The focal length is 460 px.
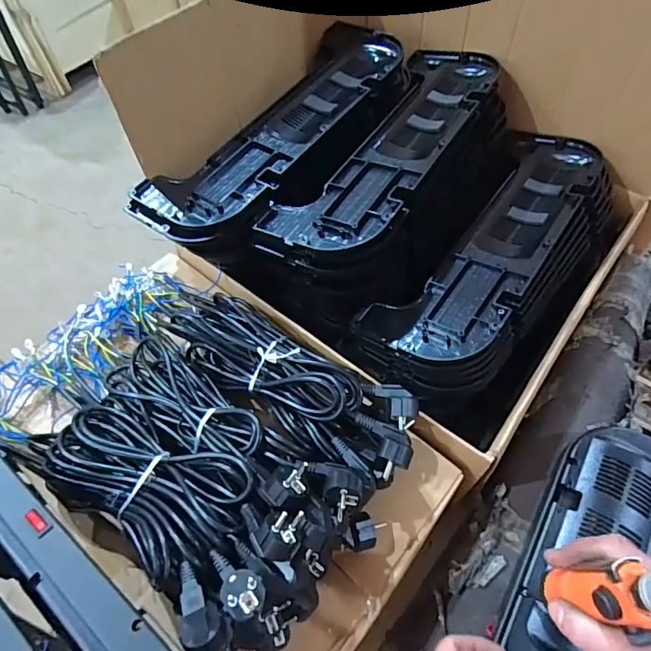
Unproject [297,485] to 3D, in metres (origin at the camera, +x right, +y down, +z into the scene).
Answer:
(-0.027, 0.149, 0.428)

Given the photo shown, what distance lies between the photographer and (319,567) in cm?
43.5

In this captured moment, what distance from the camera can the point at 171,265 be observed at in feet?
2.356

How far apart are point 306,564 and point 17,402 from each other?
0.427 meters

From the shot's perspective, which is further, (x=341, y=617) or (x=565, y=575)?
(x=341, y=617)

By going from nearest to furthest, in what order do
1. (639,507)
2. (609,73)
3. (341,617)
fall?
(341,617)
(639,507)
(609,73)

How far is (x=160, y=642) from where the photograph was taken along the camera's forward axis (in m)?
0.360

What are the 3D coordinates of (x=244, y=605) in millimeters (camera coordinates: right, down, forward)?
(-66, 230, 375)

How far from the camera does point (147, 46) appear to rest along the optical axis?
1.855 ft

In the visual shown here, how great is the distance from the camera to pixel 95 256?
2.026 m

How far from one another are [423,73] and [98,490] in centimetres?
77.2

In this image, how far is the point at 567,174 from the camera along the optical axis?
71.6cm

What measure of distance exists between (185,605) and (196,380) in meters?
0.248

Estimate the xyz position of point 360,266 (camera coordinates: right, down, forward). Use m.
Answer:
(0.044, -0.073, 0.571)

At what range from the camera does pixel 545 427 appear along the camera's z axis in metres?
0.635

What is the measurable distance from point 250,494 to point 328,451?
99 mm

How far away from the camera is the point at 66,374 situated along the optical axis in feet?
1.983

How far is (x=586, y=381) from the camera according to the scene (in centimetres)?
66.4

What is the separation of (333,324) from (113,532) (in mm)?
381

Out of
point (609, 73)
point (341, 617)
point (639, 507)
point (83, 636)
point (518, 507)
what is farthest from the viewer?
point (609, 73)

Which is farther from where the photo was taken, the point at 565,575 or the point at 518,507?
the point at 518,507

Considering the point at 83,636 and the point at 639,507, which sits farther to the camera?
the point at 639,507

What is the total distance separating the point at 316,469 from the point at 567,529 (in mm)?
289
